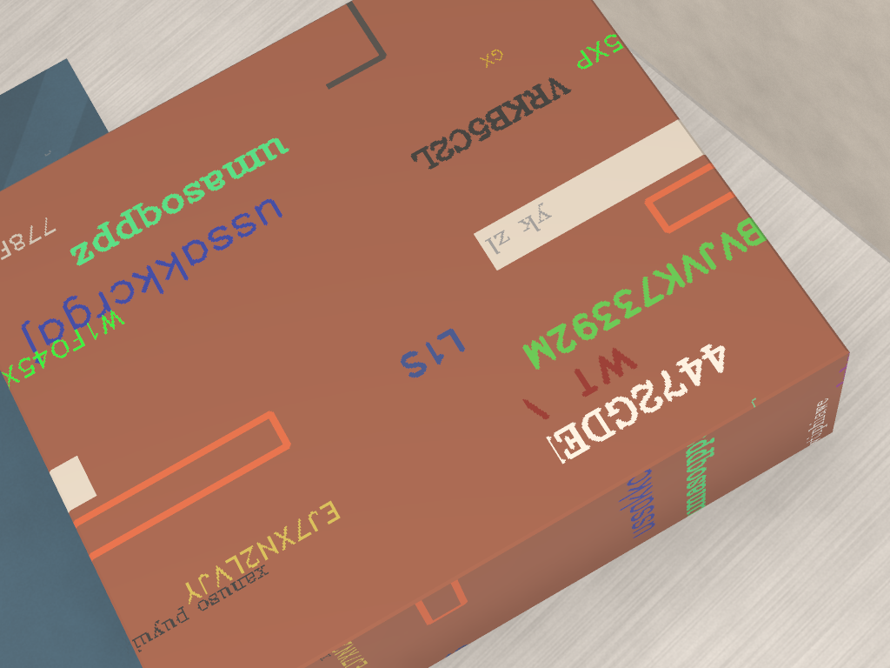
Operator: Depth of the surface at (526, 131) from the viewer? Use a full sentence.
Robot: The surface at (526, 131) lies at roughly 19.3 in from the camera.
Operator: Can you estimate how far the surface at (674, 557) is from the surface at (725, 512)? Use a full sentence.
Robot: The actual distance between the surface at (725, 512) and the surface at (674, 557) is close to 0.8 in.
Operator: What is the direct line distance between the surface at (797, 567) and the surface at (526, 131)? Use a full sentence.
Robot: Taking depth into account, the surface at (797, 567) and the surface at (526, 131) are 5.7 in apart.
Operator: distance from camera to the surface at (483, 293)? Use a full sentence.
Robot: The camera is separated from the surface at (483, 293) by 18.6 in.
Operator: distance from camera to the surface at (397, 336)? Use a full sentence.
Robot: The range from the camera to the surface at (397, 336) is 18.5 in.
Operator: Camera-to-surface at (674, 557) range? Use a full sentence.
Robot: The z-distance from the camera to the surface at (674, 557) is 19.7 in.
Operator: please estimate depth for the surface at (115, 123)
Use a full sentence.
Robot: Measured from the camera, the surface at (115, 123) is 23.0 in away.
